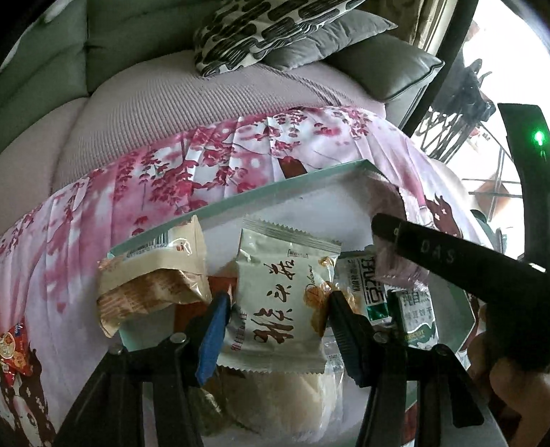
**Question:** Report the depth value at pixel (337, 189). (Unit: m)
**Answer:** Looks like 0.244 meters.

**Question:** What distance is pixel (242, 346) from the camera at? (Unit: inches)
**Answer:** It's roughly 3.8 inches from the lens.

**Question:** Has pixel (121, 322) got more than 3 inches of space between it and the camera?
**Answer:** yes

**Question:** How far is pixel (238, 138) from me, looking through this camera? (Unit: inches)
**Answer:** Roughly 10.8 inches.

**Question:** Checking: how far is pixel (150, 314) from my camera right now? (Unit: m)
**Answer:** Roughly 0.152 meters from the viewpoint.

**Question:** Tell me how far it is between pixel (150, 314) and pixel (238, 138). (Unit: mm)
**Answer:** It's about 232 millimeters.

